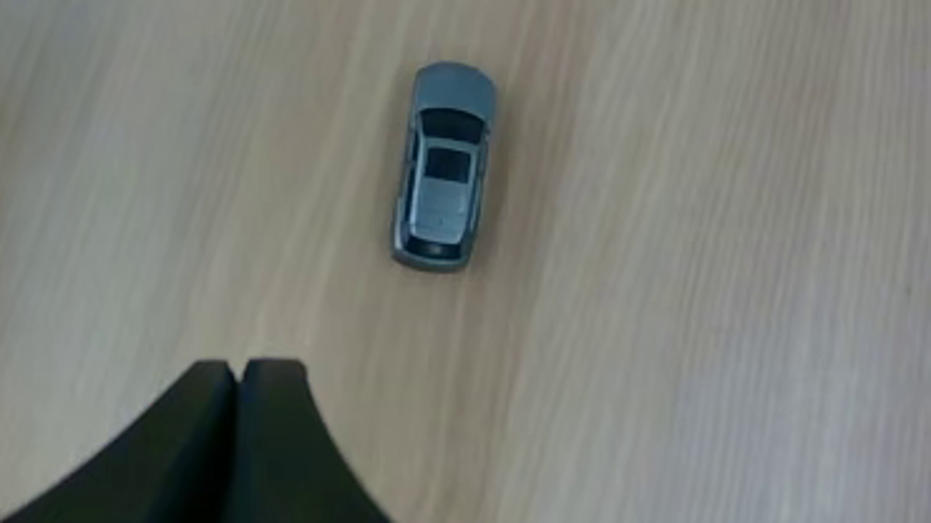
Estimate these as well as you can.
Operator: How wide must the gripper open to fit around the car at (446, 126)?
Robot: Looks like 2.4 centimetres.
